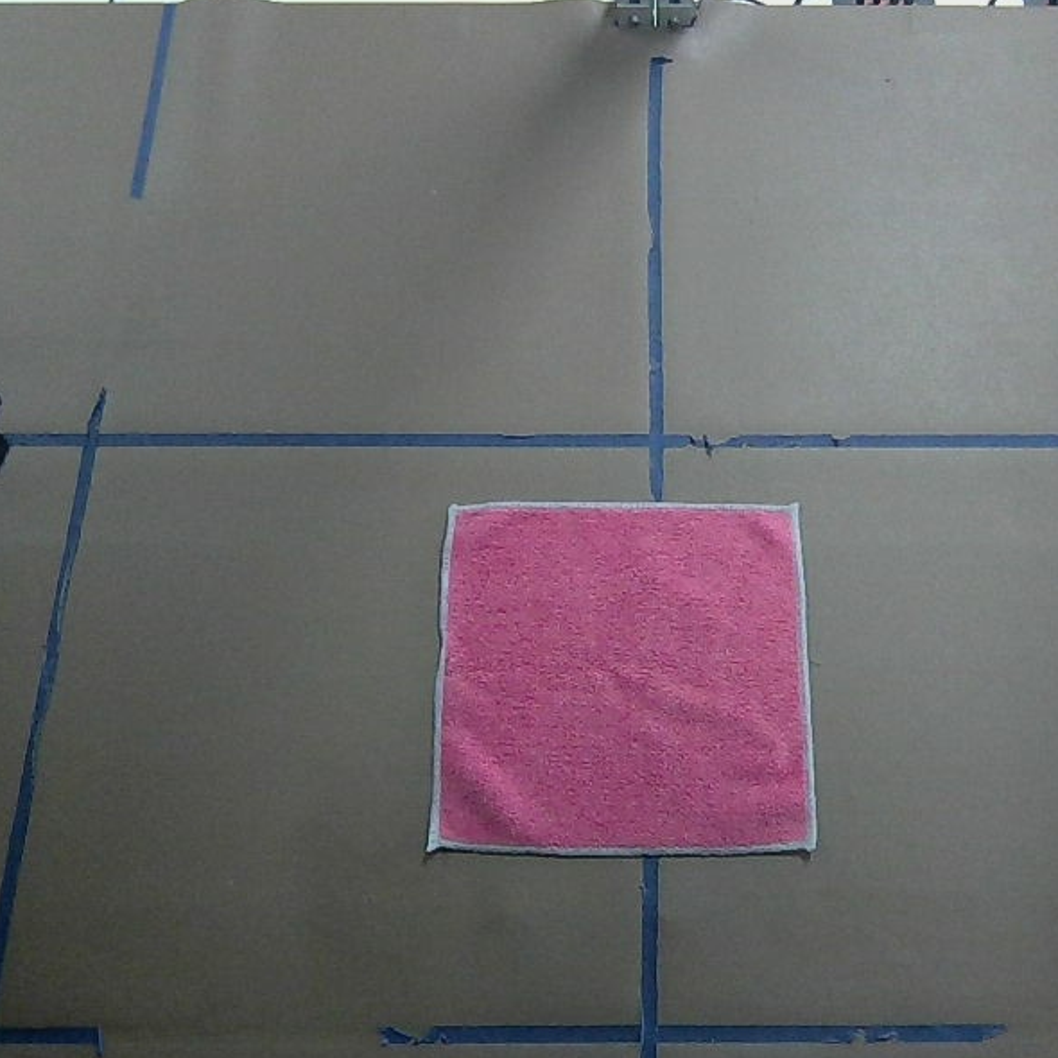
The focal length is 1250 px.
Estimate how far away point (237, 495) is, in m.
0.884
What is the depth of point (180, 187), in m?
0.972
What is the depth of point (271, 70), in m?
1.016
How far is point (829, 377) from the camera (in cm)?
92.1
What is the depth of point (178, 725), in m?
0.822
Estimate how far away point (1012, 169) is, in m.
0.984
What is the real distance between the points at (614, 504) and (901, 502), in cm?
20.3
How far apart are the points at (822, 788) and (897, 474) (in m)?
0.234
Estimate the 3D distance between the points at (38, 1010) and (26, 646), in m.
0.235
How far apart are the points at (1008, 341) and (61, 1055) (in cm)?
78.8
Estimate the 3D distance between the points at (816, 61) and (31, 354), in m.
0.650
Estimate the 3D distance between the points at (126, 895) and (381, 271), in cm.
47.5
